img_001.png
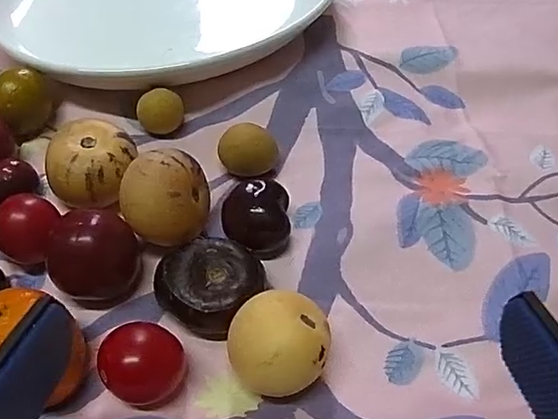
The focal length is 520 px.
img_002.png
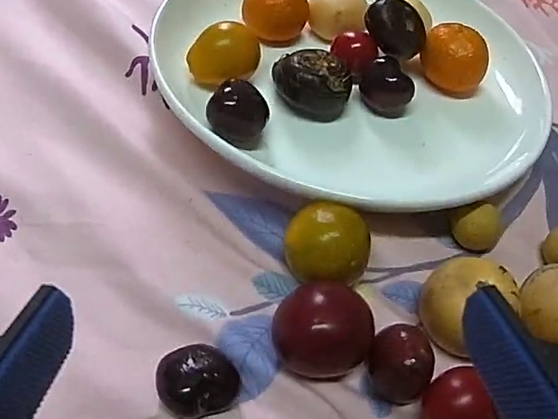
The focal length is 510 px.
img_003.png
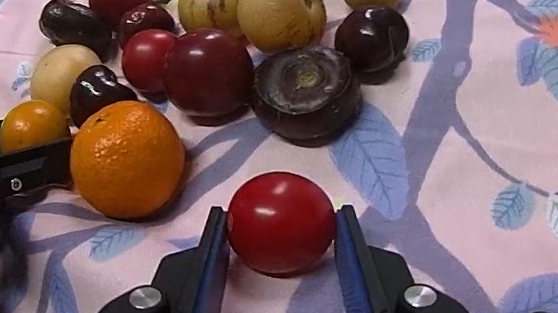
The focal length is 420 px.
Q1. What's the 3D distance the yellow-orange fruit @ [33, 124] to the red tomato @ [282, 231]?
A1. approximately 13.5 cm

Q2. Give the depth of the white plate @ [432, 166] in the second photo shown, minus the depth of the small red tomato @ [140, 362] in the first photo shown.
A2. 11.6 cm

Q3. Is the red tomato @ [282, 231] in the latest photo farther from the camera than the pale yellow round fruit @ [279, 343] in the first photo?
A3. no

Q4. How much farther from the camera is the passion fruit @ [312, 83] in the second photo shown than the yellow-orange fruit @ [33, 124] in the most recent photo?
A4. 11.2 cm

